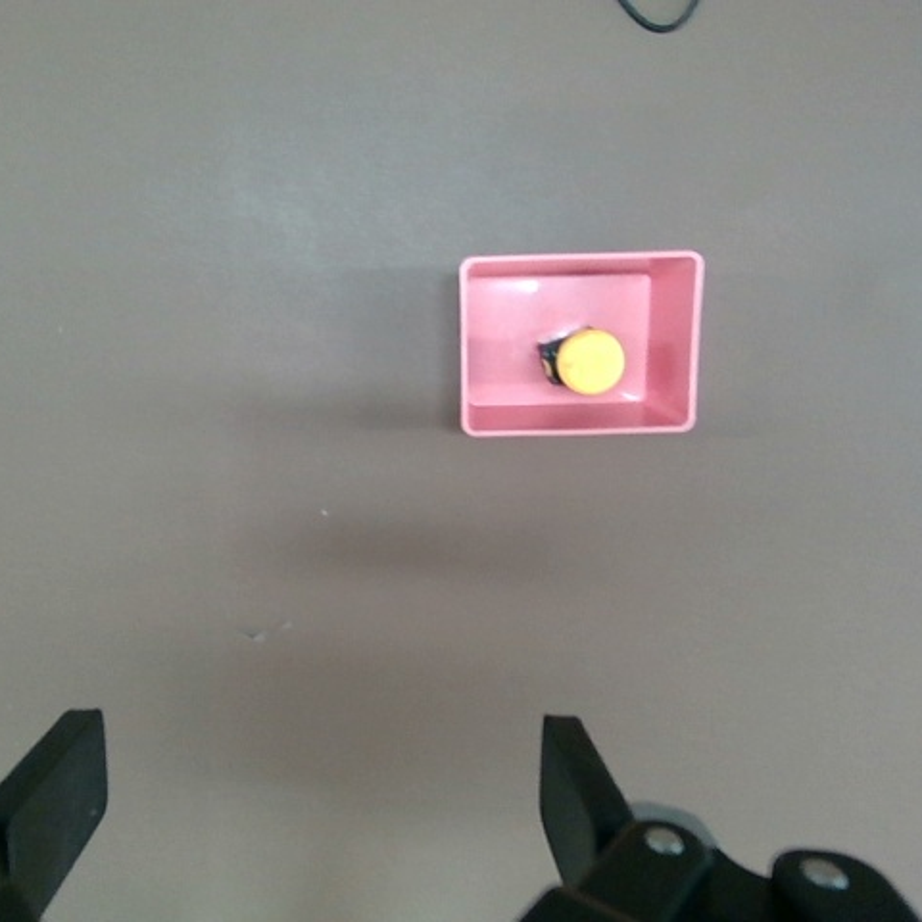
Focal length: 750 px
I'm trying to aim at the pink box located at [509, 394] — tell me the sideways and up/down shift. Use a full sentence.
The end effector points straight at the pink box after shifting 10.7 centimetres to the right and 6.6 centimetres up.
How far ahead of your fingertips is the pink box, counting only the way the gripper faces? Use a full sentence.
Measured along the approach axis, the fingertips are short of the pink box by 37.2 centimetres.
